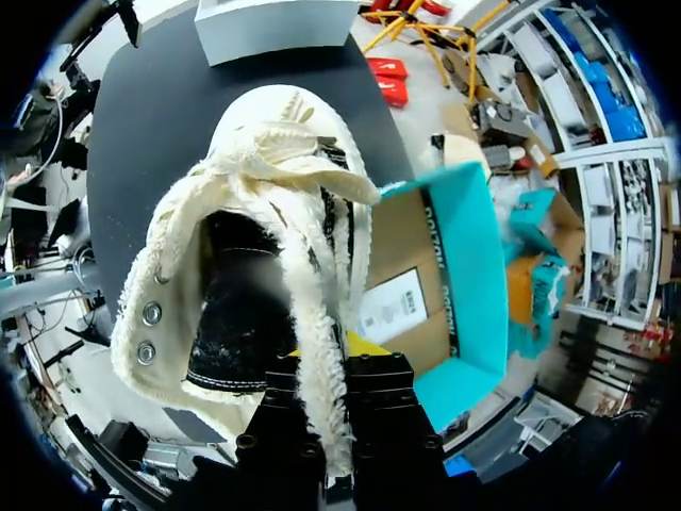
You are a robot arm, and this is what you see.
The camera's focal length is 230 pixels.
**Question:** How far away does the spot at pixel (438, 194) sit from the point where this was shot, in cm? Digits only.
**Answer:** 34.3

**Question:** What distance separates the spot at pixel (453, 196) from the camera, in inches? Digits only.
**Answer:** 12.4

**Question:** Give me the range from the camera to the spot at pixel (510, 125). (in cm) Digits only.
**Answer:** 96.9

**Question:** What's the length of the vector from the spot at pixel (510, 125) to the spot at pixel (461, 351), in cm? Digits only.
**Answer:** 144.6

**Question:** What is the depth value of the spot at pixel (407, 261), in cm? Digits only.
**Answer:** 39.5

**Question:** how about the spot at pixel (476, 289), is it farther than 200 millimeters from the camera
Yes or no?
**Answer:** Yes

